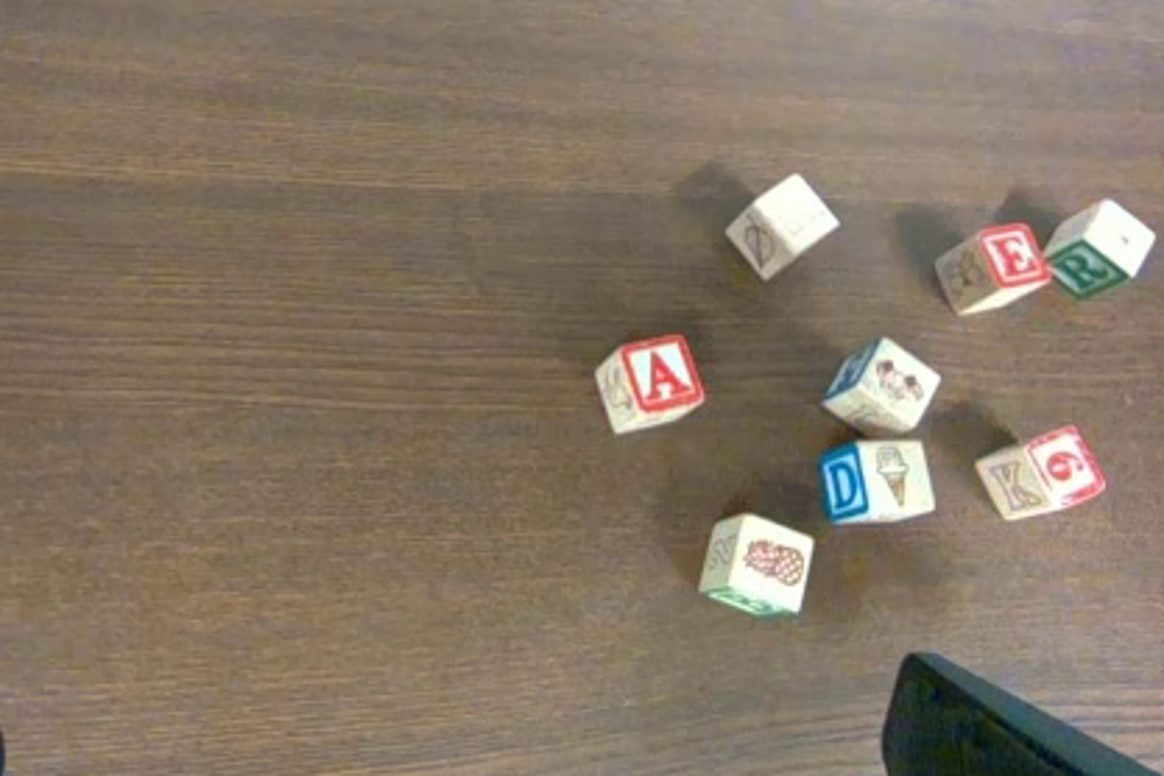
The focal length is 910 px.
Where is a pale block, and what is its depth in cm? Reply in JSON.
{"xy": [760, 554], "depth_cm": 35.4}
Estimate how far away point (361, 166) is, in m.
0.413
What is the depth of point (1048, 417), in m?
0.433
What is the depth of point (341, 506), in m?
0.364
